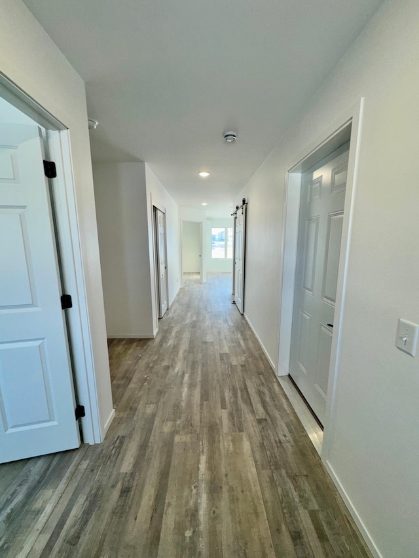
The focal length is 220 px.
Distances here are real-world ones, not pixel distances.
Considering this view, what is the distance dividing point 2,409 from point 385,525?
2090 mm

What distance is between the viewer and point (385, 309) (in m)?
0.93

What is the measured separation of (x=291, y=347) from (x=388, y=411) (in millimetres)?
1337

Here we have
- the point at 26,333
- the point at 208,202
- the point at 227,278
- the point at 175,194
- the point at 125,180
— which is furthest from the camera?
the point at 227,278

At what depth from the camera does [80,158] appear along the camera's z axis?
138cm

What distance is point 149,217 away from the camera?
3.08 m

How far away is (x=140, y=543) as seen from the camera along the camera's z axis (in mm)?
1027

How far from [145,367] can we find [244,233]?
2855 millimetres

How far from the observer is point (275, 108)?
1669 millimetres

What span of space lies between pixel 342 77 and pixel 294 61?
0.93ft

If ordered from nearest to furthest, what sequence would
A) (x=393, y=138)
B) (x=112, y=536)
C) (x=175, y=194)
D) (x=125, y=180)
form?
(x=393, y=138)
(x=112, y=536)
(x=125, y=180)
(x=175, y=194)

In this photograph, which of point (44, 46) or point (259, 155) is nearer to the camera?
point (44, 46)

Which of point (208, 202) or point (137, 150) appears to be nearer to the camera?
point (137, 150)

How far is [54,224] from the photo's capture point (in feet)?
4.21

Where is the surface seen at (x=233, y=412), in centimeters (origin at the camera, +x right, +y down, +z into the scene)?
(20, 114, 184)

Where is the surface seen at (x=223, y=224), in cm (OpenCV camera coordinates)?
(61, -237, 944)

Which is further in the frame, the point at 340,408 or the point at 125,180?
the point at 125,180

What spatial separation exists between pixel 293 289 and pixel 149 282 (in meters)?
1.96

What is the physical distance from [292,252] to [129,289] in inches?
88.5

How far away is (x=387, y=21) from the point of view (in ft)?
2.97

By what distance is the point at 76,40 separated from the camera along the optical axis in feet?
3.67

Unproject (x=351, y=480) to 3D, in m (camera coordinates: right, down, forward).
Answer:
(0.75, 1.07, 1.15)

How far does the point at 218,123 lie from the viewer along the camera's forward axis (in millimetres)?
1872
